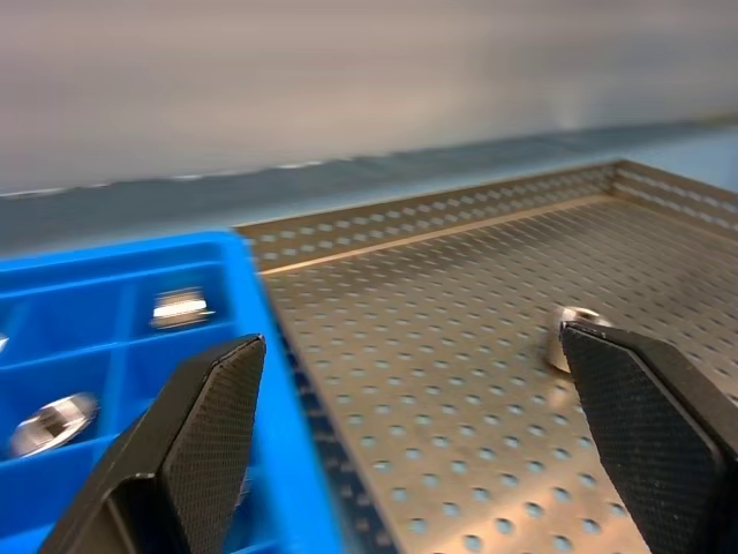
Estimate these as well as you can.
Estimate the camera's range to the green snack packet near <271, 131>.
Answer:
Not visible
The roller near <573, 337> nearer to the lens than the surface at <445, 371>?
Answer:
Yes
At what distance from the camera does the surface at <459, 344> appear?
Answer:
Approximately 0.277 metres
